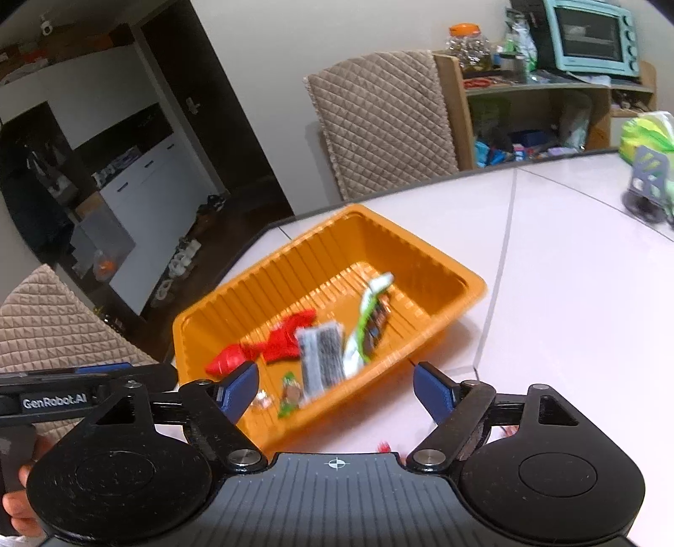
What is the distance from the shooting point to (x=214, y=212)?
2709 mm

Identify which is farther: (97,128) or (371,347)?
(97,128)

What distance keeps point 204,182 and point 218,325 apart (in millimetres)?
2922

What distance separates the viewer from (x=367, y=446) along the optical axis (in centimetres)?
24.3

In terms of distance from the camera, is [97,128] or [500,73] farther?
[97,128]

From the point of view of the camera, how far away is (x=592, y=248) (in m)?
0.290

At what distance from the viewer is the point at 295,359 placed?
330 mm

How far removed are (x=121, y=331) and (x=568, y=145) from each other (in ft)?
8.966

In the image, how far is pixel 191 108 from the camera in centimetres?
241.6

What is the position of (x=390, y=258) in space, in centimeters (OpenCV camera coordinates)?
(6.0, -3.6, 34.6)

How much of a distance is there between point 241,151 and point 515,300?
9.776 ft

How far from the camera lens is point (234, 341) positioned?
37.8cm

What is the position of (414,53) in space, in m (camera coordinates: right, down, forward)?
(0.247, -0.758, 0.769)

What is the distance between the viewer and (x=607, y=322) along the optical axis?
8.92 inches

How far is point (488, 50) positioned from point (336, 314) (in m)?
1.062

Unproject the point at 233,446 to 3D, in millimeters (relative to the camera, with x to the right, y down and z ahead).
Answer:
(-23, 34, 61)

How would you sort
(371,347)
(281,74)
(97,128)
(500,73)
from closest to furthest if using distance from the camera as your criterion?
(371,347)
(500,73)
(281,74)
(97,128)

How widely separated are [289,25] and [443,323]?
1231mm

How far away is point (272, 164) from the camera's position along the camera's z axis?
51.86 inches

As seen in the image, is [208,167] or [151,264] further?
[208,167]

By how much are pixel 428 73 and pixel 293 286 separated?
2.897 ft

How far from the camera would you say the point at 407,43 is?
0.883 meters

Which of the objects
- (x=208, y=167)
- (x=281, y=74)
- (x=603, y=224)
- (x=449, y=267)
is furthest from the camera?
(x=208, y=167)
